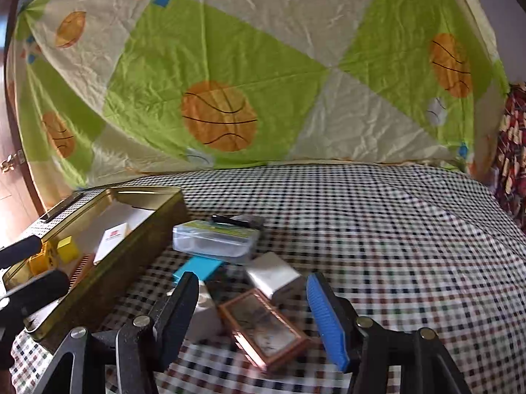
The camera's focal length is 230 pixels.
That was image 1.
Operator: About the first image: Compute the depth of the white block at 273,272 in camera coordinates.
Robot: Around 7.8 inches.
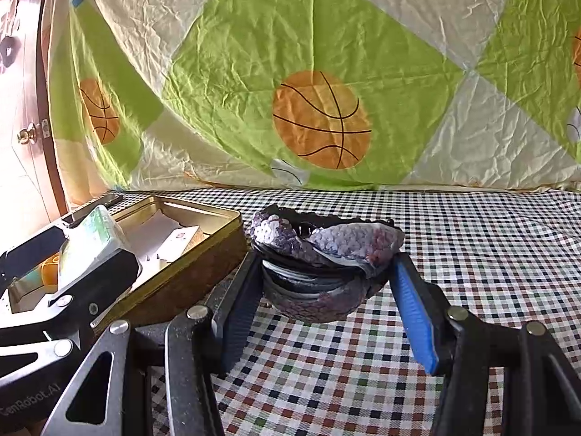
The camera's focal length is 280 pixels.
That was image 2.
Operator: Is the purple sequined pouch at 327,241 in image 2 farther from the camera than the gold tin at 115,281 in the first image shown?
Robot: Nope.
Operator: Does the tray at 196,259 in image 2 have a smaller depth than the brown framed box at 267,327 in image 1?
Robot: Nope.
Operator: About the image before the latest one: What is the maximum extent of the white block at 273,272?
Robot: Around 2.0 inches.
